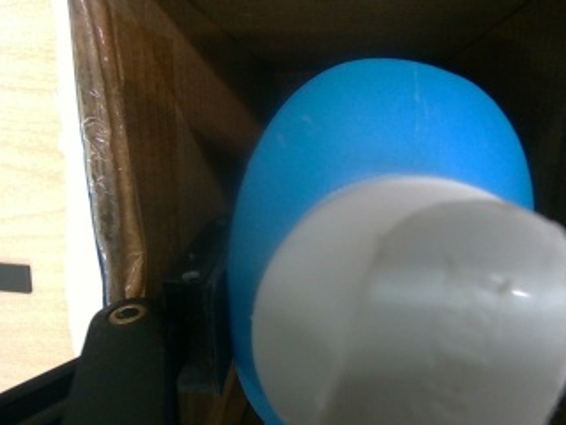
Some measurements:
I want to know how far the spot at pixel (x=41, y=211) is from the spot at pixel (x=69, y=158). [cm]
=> about 4 cm
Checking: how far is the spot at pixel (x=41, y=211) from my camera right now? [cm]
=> about 27 cm
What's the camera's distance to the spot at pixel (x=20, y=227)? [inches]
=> about 11 in
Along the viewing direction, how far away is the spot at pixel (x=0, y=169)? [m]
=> about 0.27 m
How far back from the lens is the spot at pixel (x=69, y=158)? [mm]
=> about 253 mm
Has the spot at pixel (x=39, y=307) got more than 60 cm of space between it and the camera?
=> no
